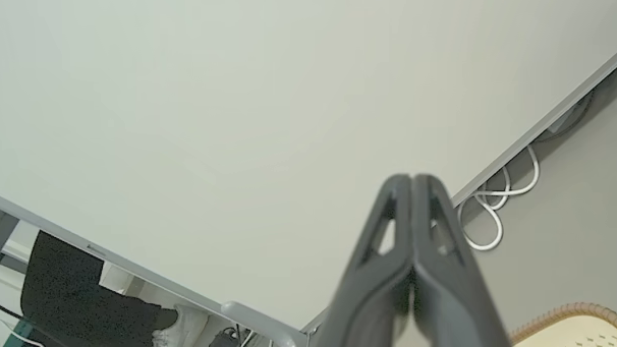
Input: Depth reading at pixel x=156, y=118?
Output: 0.817 meters
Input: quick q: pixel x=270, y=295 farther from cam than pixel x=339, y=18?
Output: Yes
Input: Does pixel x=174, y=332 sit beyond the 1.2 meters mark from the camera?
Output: Yes
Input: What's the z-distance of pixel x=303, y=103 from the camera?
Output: 0.778 meters
